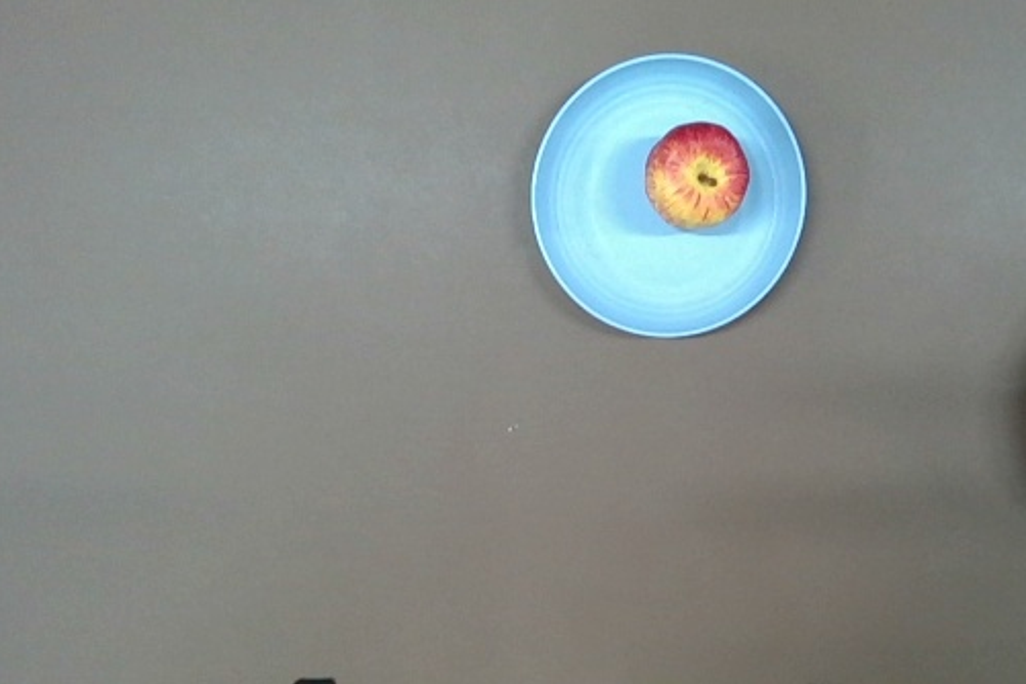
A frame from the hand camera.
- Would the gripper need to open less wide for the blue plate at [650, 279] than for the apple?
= no
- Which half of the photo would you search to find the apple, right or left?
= right
